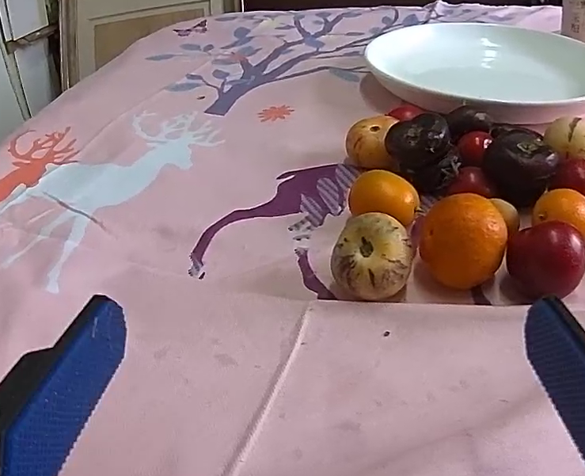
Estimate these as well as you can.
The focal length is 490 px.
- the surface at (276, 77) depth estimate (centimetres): 51.3
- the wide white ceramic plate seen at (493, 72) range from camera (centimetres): 45.7
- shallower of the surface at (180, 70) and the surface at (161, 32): surface at (180, 70)
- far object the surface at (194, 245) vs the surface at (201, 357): surface at (194, 245)
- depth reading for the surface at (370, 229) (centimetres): 22.5
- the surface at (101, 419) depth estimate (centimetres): 19.4
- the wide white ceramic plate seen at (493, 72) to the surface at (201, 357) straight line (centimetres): 41.3
